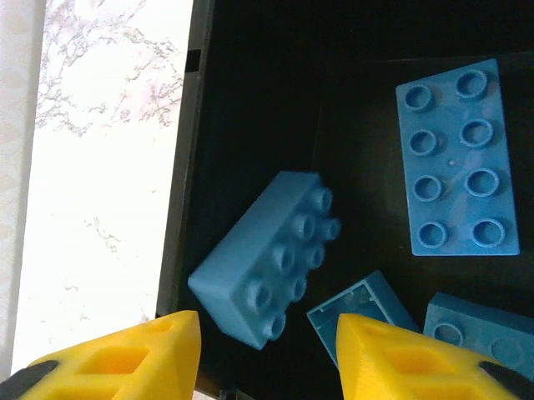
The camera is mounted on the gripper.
(1) To stop the flat blue brick seen at [454, 159] from being pushed sideways into the tilted blue brick seen at [267, 267], which side of the flat blue brick seen at [454, 159] should a stopper go on, right or left, as the camera sees it?
Solution: left
(2) If the photo is trimmed a little at a time from the bottom, which of the flat blue brick seen at [454, 159] or the tilted blue brick seen at [267, 267] gets cut off first?
Solution: the tilted blue brick
(3) In a left-right flipped copy of this picture, which side would the tilted blue brick seen at [267, 267] be on relative to the flat blue brick seen at [454, 159], left or right?
Solution: right
